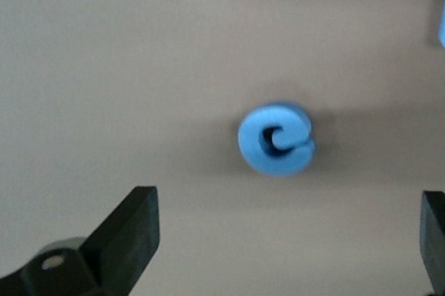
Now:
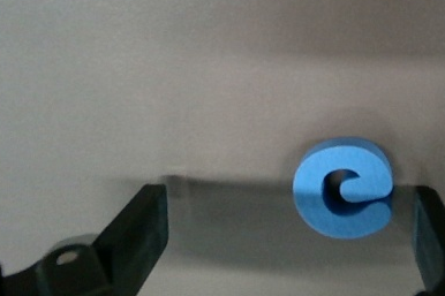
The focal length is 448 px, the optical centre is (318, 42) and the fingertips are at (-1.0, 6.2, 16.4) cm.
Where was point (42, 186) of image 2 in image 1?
[64, 172]
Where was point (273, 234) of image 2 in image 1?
[235, 180]
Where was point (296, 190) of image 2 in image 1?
[241, 145]
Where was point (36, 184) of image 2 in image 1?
[60, 172]
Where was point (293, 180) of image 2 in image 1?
[238, 137]
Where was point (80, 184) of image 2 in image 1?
[91, 167]
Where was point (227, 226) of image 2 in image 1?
[202, 179]
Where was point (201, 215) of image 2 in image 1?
[182, 175]
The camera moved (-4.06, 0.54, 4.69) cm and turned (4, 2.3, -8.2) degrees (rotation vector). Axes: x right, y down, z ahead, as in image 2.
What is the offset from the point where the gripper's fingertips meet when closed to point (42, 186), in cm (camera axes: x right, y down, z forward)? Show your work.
Same point in image 1: (64, 172)
Lens distortion: small
With the camera's turn undone = (64, 172) rotated by (-4, -2.3, 8.2) degrees = (15, 169)
Parallax in x = 15 − 42 = -27 px
Pixels from centre = 15 − 318 = -303 px
Depth = (focal length × move right − pixels from centre × move ahead) / parallax = (448 × (-4.06) − (-303) × 4.69) / (-27) = (-1818.88 − (-1421.07)) / (-27) = -397.81 / (-27) = 14.7 cm
Right of the camera = (x − centre x) × depth / focal length = (42 − 318) × 14.7 / 448 = -9.1 cm
Down from the camera = (y − centre y) × depth / focal length = (186 − 42) × 14.7 / 448 = 4.7 cm
Offset = (right, down, depth) − fingertips = (-9.1, 4.7, 14.7) − (-1.0, 6.2, 16.4) = (-8.1, -1.5, -1.7) cm
If I closed now, would that point be between the fingertips? no
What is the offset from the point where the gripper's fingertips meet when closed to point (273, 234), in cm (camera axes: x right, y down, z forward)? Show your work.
Same point in image 1: (235, 180)
Lens distortion: small
With the camera's turn undone = (235, 180) rotated by (-4, -2.3, 8.2) degrees = (192, 201)
Parallax in x = 192 − 273 = -81 px
Pixels from centre = 192 − 318 = -126 px
Depth = (focal length × move right − pixels from centre × move ahead) / parallax = (448 × (-4.06) − (-126) × 4.69) / (-81) = (-1818.88 − (-590.94)) / (-81) = -1227.94 / (-81) = 15.2 cm
Right of the camera = (x − centre x) × depth / focal length = (273 − 318) × 15.2 / 448 = -1.5 cm
Down from the camera = (y − centre y) × depth / focal length = (234 − 42) × 15.2 / 448 = 6.5 cm
Offset = (right, down, depth) − fingertips = (-1.5, 6.5, 15.2) − (-1.0, 6.2, 16.4) = (-0.5, 0.3, -1.2) cm
If I closed now, would that point be between the fingertips? yes
